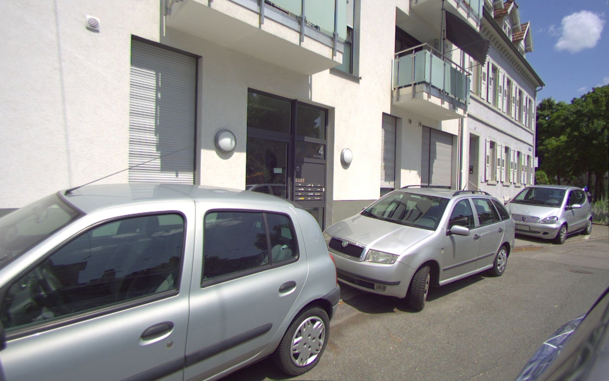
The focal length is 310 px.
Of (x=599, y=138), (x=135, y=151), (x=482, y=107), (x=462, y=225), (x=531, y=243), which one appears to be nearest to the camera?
(x=462, y=225)

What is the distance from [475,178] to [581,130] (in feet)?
84.9

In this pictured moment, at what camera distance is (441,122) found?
36.7ft

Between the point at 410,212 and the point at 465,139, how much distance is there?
330 inches

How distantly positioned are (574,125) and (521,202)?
96.2 ft

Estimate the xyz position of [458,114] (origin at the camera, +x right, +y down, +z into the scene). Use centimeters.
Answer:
(529, -233, 1056)

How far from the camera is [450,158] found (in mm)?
12168

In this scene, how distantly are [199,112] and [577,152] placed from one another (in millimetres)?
44685

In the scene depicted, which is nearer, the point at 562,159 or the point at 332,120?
the point at 332,120

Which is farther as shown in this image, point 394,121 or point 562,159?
point 562,159

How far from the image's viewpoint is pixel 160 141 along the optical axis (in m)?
5.02

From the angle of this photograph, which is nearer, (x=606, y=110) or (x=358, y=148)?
(x=358, y=148)

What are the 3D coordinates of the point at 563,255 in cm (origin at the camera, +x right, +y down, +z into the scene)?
(599, 149, 717)

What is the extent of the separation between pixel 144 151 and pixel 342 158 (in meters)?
4.40

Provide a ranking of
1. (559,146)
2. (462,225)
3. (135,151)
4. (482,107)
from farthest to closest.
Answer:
(559,146) → (482,107) → (135,151) → (462,225)

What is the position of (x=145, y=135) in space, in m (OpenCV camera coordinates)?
(-2.40, -0.76, 4.87)

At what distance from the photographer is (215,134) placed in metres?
5.43

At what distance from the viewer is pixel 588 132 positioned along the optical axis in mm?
29310

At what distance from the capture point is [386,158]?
928 cm

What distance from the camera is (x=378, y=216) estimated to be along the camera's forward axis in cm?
480

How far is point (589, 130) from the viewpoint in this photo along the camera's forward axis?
96.4 ft

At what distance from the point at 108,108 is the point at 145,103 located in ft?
1.97

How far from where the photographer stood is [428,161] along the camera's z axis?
1100 cm
